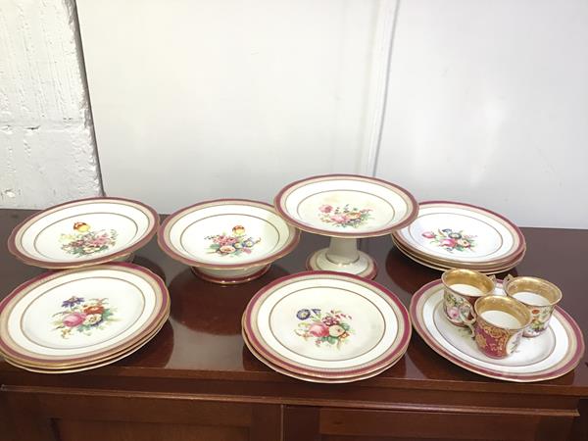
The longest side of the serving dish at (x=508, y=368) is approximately 23.0 centimeters.
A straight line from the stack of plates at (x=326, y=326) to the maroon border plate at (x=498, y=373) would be 23.6 centimeters long.
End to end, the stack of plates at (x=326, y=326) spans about 22.5 centimeters.
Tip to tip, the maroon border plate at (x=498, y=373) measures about 22.1 centimeters.
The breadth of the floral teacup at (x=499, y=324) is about 8.2 centimeters.
